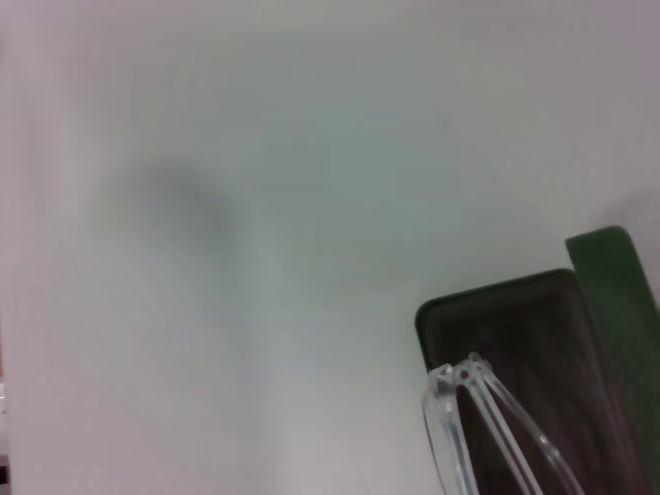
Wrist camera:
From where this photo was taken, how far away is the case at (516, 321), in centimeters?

23.8 centimeters

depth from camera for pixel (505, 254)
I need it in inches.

9.9 inches

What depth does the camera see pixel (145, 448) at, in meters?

0.256 meters

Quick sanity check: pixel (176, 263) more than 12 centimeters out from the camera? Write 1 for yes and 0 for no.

1

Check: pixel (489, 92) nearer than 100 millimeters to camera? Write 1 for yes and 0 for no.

0

